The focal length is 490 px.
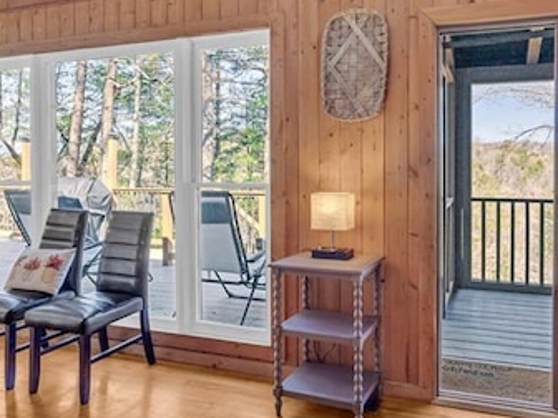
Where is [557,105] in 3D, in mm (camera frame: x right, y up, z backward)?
(1466, 545, -2335)

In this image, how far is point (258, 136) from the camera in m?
3.31

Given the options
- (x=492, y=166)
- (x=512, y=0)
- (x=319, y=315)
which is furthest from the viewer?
(x=492, y=166)

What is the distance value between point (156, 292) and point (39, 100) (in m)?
1.75

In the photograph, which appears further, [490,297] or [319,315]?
[490,297]

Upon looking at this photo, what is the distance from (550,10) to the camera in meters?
2.23

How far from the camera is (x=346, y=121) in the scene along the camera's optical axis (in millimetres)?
2818

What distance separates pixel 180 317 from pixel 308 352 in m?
1.05

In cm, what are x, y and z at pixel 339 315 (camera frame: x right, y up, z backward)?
(36, -61, -282)

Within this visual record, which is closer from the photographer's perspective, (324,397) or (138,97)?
(324,397)

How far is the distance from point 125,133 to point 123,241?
834mm

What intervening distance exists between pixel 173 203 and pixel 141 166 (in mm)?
395

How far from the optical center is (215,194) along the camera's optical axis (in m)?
3.49

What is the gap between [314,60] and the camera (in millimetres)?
2896

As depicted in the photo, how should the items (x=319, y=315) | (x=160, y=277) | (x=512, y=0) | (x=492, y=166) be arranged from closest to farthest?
1. (x=512, y=0)
2. (x=319, y=315)
3. (x=160, y=277)
4. (x=492, y=166)

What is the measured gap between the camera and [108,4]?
364cm

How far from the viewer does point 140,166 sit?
12.4ft

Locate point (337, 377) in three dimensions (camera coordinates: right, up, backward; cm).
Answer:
(34, -92, -274)

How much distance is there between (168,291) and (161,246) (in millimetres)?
371

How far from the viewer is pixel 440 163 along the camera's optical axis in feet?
8.98

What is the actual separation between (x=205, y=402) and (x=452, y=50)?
142 inches

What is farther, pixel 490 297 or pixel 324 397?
pixel 490 297

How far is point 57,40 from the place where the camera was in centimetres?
387
